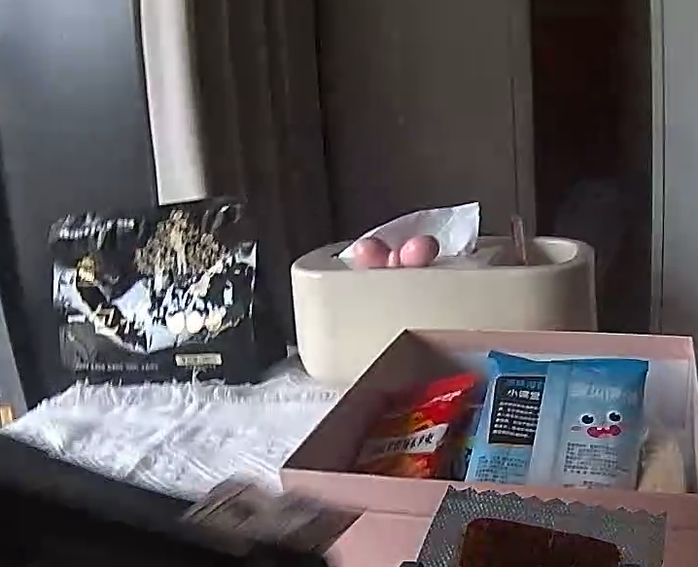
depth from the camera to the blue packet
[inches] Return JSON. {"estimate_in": 14}
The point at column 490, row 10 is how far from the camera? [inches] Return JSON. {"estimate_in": 41}
